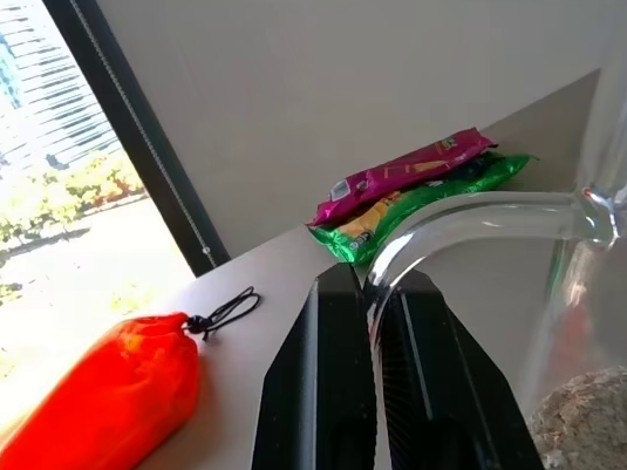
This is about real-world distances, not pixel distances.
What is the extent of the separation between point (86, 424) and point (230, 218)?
17.42 inches

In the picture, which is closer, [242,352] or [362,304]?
[362,304]

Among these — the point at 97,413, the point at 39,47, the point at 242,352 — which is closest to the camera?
the point at 97,413

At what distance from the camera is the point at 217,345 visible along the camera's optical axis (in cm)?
37.0

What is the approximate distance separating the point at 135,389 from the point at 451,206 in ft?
0.81

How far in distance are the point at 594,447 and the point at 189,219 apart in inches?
25.05

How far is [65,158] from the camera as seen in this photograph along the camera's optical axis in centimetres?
95.4

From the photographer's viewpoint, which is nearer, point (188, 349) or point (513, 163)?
point (188, 349)

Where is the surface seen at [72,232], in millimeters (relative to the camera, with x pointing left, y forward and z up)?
(521, 994, 5)

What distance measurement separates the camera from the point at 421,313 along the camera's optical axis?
7.4 cm

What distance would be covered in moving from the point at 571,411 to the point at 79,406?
26.3 centimetres

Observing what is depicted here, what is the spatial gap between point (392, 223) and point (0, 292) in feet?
3.14

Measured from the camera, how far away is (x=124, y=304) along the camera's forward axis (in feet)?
3.49

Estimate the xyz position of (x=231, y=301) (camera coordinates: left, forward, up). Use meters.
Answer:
(0.074, 0.417, -0.060)

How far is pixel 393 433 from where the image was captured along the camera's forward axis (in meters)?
0.07

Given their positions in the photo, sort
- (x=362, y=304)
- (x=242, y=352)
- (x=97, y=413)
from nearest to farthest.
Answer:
(x=362, y=304)
(x=97, y=413)
(x=242, y=352)

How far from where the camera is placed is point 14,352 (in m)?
1.01

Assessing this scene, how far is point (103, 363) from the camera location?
0.929 feet

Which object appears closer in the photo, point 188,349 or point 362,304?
point 362,304

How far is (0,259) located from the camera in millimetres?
965

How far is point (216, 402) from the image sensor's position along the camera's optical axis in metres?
0.31

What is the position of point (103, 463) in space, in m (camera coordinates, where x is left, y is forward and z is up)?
(0.117, 0.255, -0.128)

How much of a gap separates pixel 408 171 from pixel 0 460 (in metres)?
0.36
